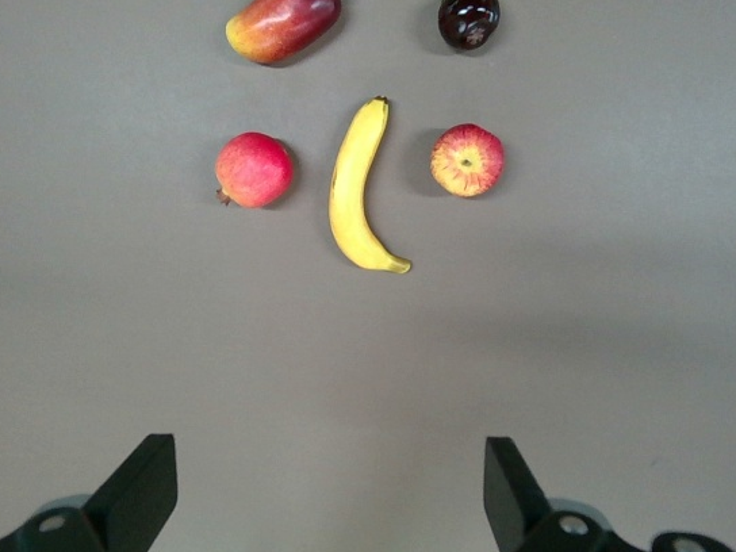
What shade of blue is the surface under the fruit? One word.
Grey

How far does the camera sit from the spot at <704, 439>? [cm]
62.7 cm

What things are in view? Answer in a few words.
Mango, pomegranate, banana, apple, dark shiny fruit, gripper fingers.

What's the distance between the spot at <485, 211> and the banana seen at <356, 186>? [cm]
14.9 cm

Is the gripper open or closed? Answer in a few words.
It's open.

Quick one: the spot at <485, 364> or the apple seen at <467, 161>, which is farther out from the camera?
The spot at <485, 364>

